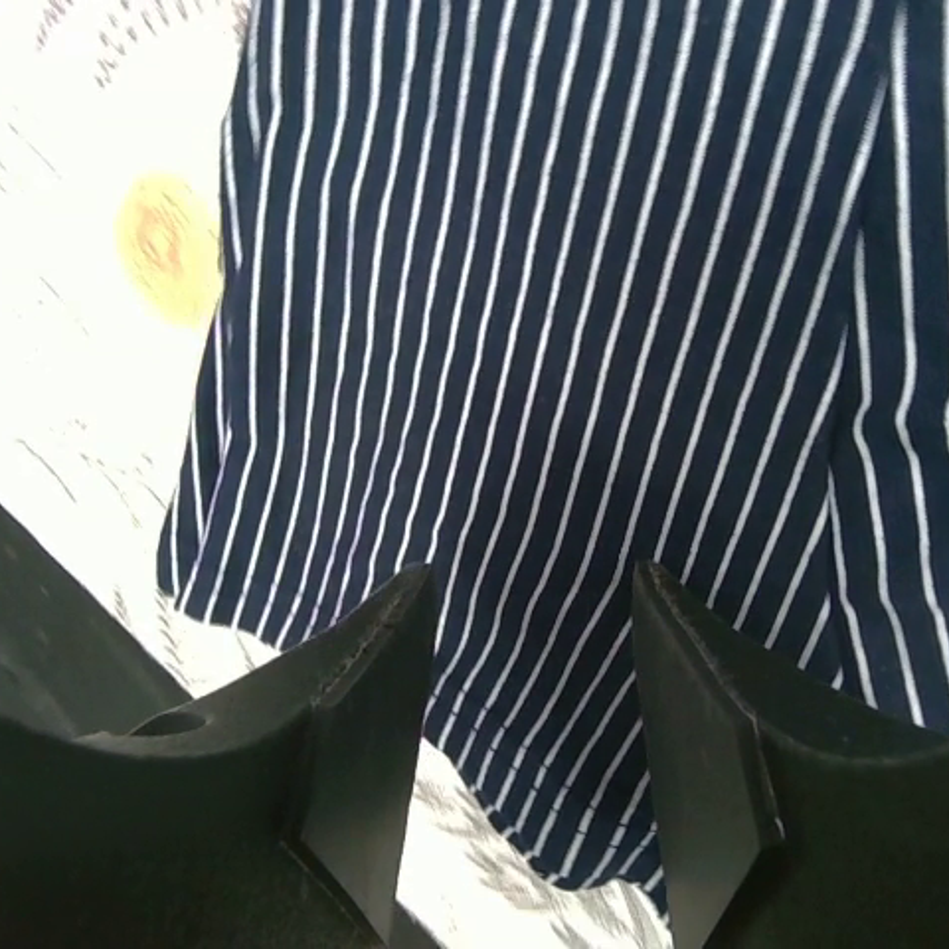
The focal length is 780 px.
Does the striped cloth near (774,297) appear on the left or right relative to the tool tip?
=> right
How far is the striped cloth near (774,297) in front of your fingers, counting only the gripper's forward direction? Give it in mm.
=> 24 mm
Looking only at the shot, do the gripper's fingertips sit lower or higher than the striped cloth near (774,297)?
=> lower
